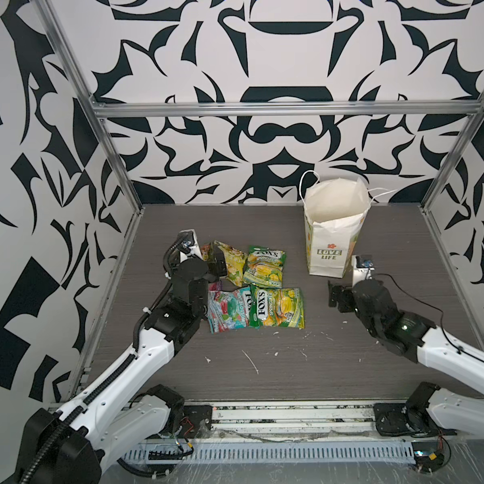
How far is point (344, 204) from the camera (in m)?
1.034
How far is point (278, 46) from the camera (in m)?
0.830
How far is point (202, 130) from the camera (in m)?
1.021
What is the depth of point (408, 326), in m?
0.584
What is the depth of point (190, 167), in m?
1.150
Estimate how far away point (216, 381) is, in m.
0.822
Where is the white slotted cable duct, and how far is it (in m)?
(322, 450), 0.717 m
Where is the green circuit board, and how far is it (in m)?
(426, 454), 0.719 m
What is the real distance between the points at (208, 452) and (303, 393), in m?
0.264
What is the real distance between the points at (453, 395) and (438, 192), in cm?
81.1
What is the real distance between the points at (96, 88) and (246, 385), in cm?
96.7
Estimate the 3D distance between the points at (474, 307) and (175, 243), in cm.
98.2
